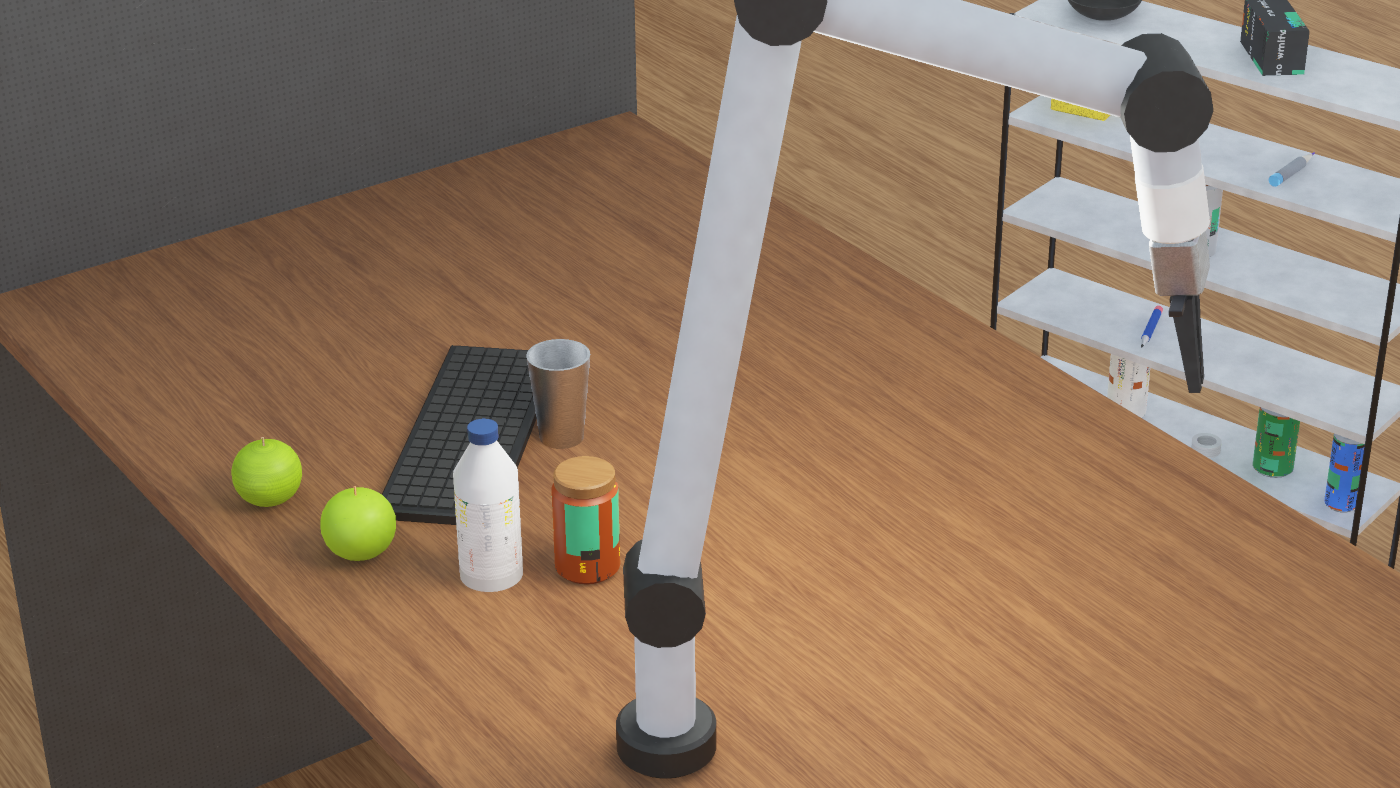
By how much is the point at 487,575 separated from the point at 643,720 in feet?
1.04

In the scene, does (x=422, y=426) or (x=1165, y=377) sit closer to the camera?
(x=422, y=426)

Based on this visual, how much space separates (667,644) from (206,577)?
1419 millimetres

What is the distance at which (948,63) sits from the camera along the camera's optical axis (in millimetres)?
1938

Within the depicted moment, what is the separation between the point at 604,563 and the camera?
251.6 cm

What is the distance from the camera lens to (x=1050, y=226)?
159.04 inches

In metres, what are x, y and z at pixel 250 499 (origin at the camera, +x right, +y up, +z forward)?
(-0.477, -0.112, 2.632)

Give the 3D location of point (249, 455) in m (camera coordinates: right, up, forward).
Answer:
(-0.477, -0.065, 2.626)

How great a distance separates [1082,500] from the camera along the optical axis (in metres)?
2.66

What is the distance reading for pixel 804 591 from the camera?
99.07 inches

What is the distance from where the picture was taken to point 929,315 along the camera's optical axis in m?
3.01

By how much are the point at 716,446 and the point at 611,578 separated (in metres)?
0.46

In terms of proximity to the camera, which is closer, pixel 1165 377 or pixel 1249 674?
pixel 1249 674

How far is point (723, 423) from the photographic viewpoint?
2.10 m

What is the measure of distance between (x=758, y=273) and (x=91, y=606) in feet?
3.37

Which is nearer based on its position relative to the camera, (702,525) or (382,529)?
(702,525)

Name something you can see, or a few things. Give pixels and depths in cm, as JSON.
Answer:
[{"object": "keyboard", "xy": [446, 420], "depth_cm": 277.7}, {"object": "bottle", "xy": [487, 512], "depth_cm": 247.0}]

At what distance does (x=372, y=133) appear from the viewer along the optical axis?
330.1cm
